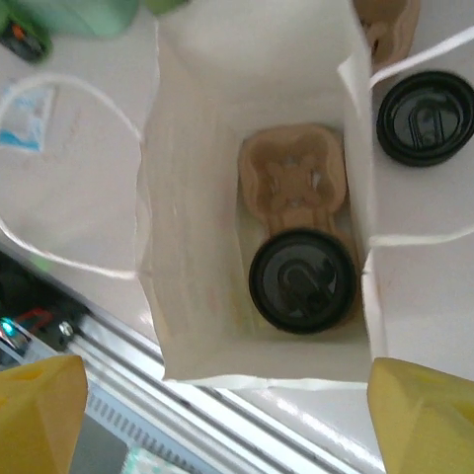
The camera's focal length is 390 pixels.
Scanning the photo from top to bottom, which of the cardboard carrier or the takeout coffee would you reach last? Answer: the takeout coffee
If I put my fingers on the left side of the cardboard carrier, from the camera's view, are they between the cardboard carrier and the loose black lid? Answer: no
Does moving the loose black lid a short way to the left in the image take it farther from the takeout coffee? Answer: no
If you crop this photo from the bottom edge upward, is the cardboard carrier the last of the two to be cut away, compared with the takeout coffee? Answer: yes
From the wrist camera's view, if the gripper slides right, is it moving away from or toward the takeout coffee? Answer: toward
